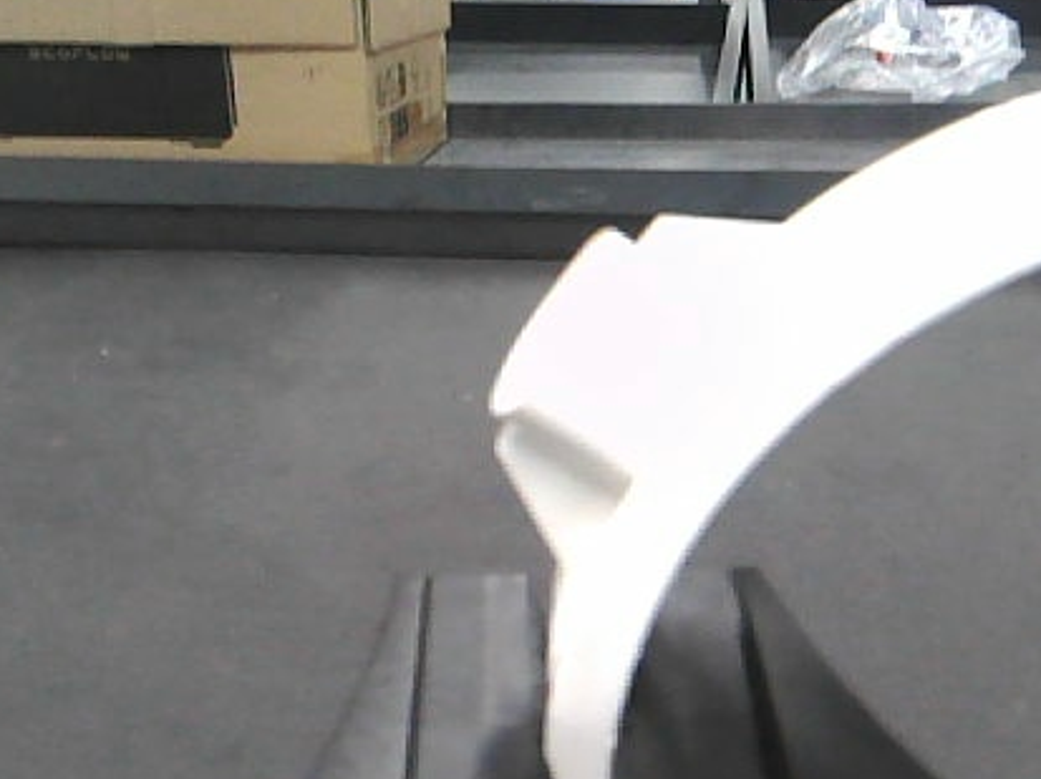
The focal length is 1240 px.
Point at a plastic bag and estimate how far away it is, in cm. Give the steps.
Location: (883, 44)
Endpoints: (805, 42), (1020, 46)
Apparent size = √((1020 - 805)² + (46 - 42)²) = 215 px
Actual size ≈ 26.4 cm
Distance from the camera = focal length × actual size / apparent size = 1240 × 26.4 / 215 = 152.3 cm
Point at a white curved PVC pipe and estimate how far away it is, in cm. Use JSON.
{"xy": [681, 346], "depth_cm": 10.3}
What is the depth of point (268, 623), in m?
0.617
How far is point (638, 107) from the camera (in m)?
1.273
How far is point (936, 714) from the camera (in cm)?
55.1
